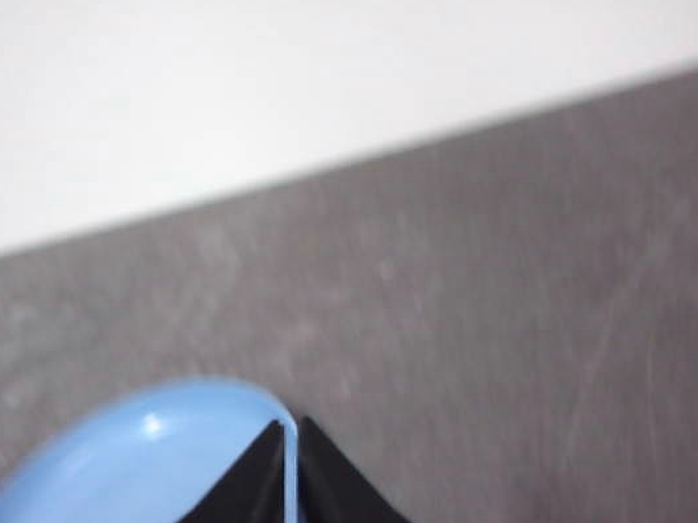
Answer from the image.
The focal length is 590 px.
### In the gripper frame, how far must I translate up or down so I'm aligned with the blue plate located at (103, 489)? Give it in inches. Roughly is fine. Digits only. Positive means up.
-6

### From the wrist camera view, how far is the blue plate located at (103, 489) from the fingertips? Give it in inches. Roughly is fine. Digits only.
11

